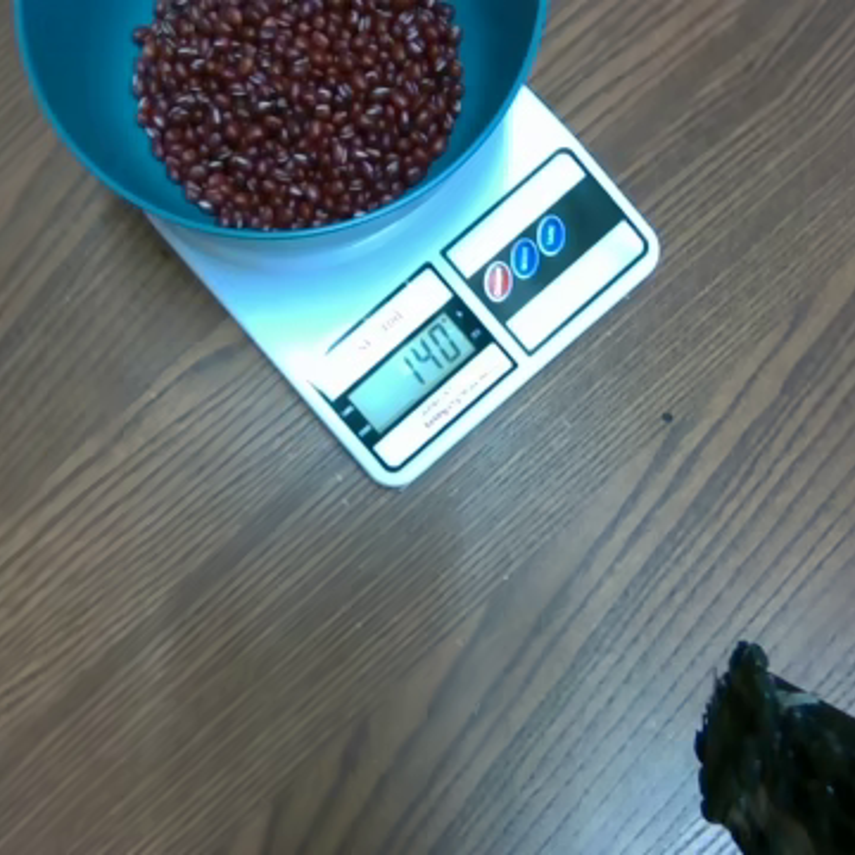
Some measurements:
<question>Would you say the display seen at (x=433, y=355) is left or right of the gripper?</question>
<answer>right</answer>
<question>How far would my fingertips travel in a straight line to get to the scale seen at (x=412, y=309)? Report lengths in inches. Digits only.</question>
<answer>9.2</answer>
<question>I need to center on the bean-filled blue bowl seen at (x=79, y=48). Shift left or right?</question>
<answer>left</answer>
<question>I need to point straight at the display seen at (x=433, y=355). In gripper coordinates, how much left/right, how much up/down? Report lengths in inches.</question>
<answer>1.3 right / 1.5 down</answer>
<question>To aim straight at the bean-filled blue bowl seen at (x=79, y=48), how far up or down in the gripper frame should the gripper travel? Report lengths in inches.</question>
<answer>2.9 up</answer>
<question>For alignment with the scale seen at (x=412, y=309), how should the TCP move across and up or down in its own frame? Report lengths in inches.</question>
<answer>0.9 right / 0.9 down</answer>
